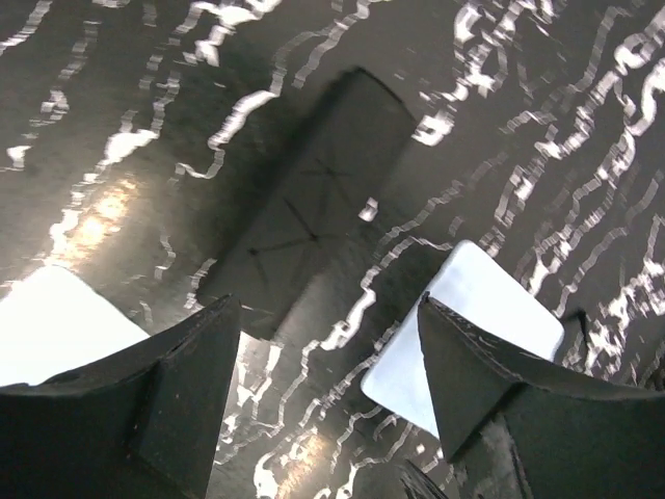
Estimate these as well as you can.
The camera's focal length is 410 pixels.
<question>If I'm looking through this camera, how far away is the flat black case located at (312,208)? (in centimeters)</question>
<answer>Around 23.0 cm.</answer>
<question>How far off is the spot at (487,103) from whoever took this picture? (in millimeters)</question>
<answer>About 289 mm.</answer>
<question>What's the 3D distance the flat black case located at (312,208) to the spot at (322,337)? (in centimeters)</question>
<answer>It comes to 9.6 cm.</answer>
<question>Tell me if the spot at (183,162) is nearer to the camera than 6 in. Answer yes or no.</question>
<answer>No</answer>
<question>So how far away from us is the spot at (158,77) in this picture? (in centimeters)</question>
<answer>The spot at (158,77) sits about 22.5 cm away.</answer>
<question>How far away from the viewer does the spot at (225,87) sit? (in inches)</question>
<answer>It's roughly 9.3 in from the lens.</answer>
